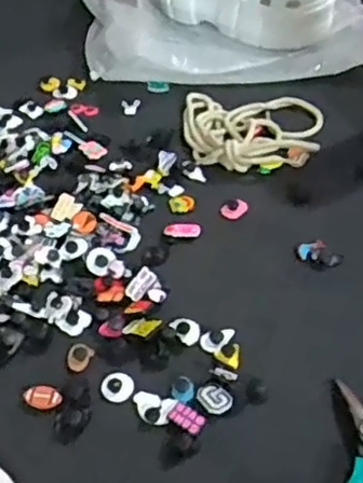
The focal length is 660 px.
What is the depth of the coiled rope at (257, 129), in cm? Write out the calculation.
Edge pixels: (182, 119), (323, 127)
Physical span ≈ 15.0 cm
Apparent span = sqrt((323 - 182)^2 + (127 - 119)^2) = 141 px
Distance = focal length * physical span / apparent span = 660 * 15.0 / 141 = 70.2 cm
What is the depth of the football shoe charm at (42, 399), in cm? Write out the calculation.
Edge pixels: (22, 397), (62, 397)
Physical span ≈ 3.1 cm
Apparent span = 62 - 22 = 40 px
Distance = focal length * physical span / apparent span = 660 * 3.1 / 40 = 51.1 cm
